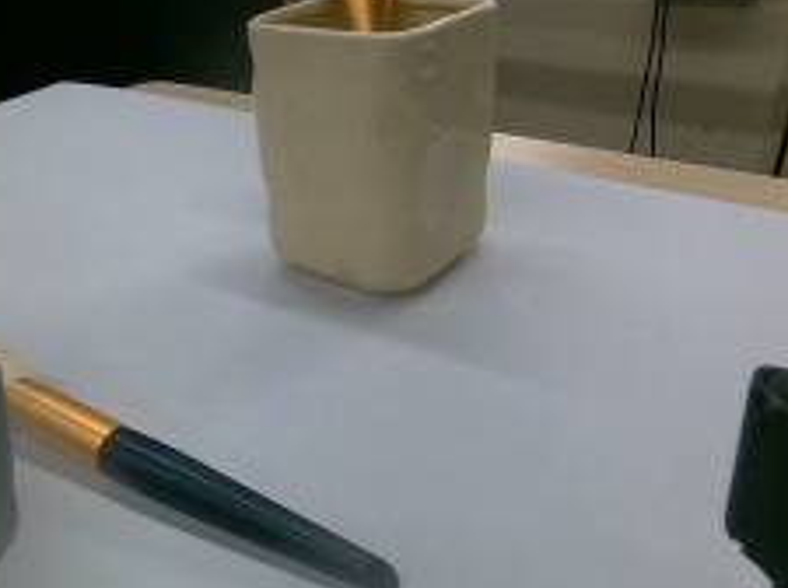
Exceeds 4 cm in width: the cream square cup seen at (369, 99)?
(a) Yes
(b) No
a
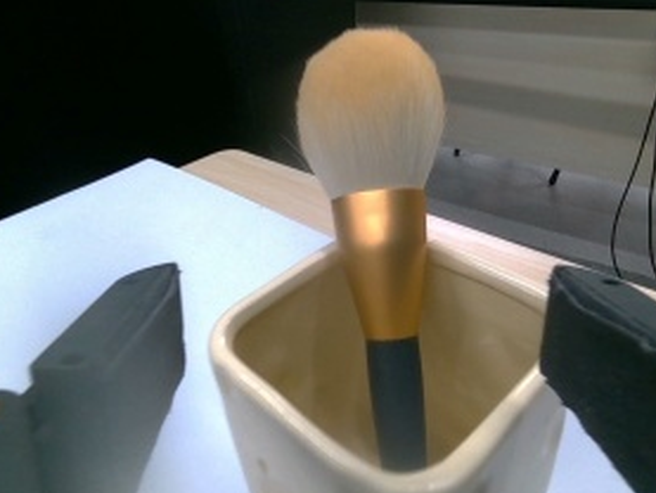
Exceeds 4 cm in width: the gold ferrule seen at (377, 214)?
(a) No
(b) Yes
a
